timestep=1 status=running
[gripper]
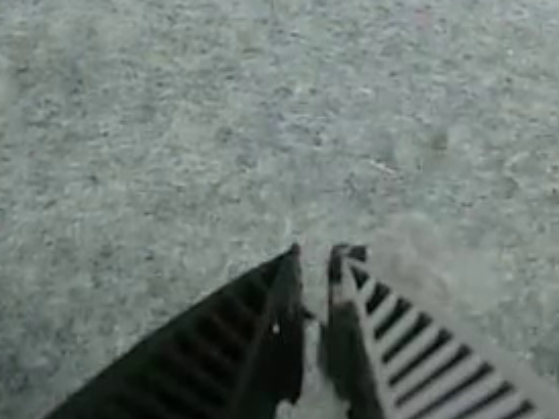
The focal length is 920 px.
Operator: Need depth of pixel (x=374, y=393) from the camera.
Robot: 10.3 cm
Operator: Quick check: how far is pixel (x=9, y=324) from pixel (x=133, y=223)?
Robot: 4.2 cm
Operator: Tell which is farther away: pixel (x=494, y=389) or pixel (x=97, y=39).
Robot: pixel (x=97, y=39)
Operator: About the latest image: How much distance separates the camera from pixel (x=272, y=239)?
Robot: 25.7 cm
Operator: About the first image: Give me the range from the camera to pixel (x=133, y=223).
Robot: 25.5 cm
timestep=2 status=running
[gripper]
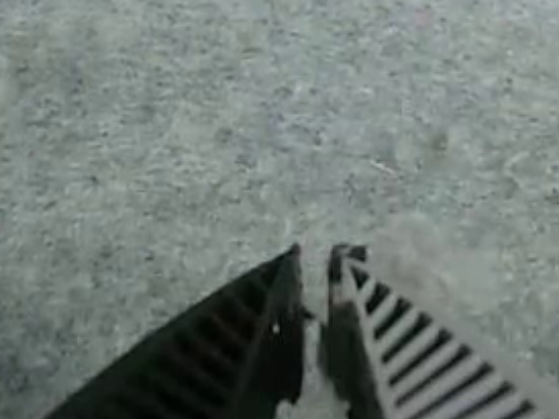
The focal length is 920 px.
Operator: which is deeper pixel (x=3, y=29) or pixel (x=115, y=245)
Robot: pixel (x=3, y=29)
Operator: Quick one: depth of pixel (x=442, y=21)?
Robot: 33.9 cm
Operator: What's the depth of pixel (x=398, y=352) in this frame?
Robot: 10.9 cm
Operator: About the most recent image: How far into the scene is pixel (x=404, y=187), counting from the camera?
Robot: 27.6 cm
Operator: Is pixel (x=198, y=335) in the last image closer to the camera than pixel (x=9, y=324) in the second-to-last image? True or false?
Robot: true
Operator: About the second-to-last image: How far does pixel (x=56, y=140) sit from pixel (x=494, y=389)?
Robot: 20.0 cm
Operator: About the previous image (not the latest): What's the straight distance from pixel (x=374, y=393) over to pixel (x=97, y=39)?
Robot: 23.0 cm
